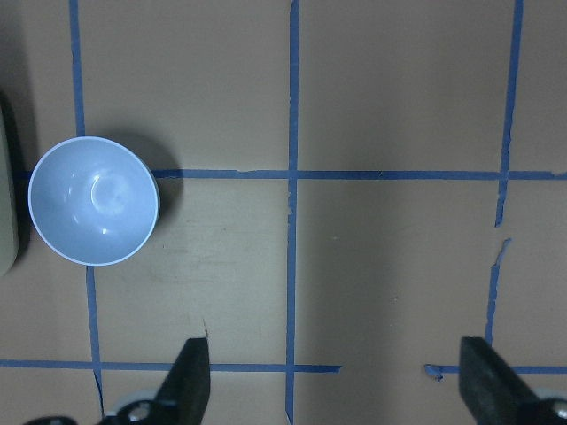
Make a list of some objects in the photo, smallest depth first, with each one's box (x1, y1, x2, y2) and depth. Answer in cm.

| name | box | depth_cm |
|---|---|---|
| gray plastic object | [0, 109, 18, 276] | 45.9 |
| light blue bowl | [28, 136, 159, 266] | 47.8 |

